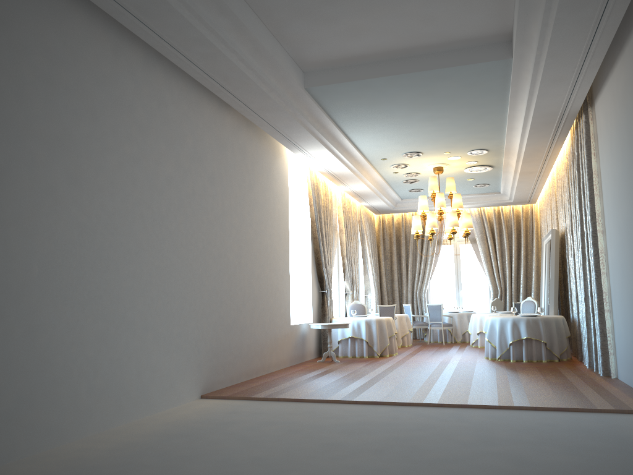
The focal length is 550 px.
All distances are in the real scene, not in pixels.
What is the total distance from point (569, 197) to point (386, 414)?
22.4 feet

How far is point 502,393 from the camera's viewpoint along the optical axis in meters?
6.90

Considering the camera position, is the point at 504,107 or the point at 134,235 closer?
the point at 134,235

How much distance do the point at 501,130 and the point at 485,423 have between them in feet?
21.2

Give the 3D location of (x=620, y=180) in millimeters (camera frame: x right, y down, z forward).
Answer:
(3949, -735, 7126)

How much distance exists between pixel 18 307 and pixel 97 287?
97 cm

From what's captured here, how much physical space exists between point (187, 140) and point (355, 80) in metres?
2.53

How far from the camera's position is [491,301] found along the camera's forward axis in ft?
54.6

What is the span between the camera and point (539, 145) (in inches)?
410

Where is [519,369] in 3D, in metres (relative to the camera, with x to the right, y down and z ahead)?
(3.41, 2.21, 9.20)

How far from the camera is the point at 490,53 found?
24.0 feet

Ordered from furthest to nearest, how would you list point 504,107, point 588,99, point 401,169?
point 401,169 > point 504,107 > point 588,99

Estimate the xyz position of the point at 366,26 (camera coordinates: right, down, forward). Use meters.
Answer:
(0.62, -2.61, 6.81)

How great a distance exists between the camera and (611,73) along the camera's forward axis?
23.8 ft

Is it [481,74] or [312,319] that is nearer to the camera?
[481,74]

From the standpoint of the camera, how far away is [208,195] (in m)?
7.68

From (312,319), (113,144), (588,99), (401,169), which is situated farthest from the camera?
(401,169)

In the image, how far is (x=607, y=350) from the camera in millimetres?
8226

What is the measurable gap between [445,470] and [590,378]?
519 cm

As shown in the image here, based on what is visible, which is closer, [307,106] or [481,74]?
[481,74]

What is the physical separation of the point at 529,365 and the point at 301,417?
550 centimetres

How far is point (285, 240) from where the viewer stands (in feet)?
34.4

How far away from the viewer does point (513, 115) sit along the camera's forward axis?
9.30 m
